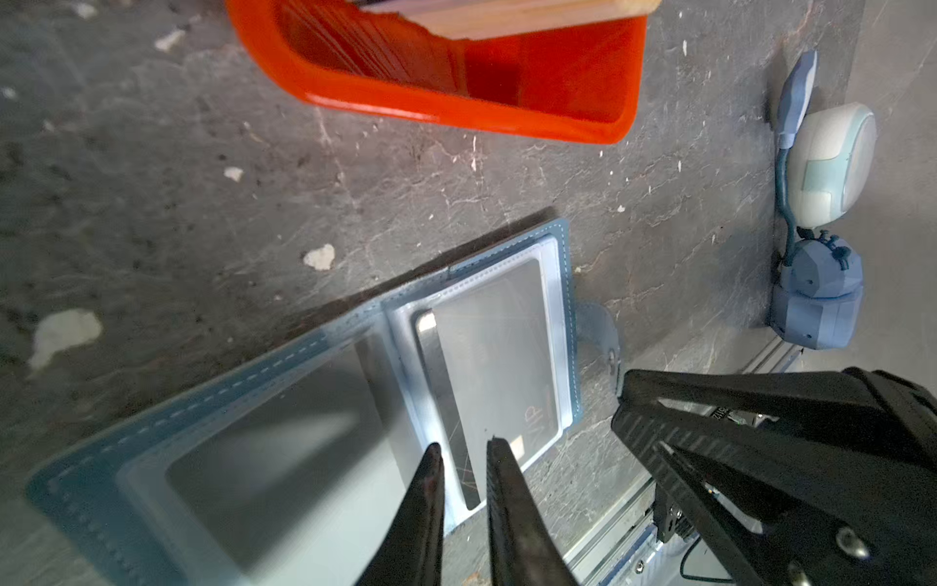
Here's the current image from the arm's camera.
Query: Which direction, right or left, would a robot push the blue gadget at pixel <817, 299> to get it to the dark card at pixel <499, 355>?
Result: left
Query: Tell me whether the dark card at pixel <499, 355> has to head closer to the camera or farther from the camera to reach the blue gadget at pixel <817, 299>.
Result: farther
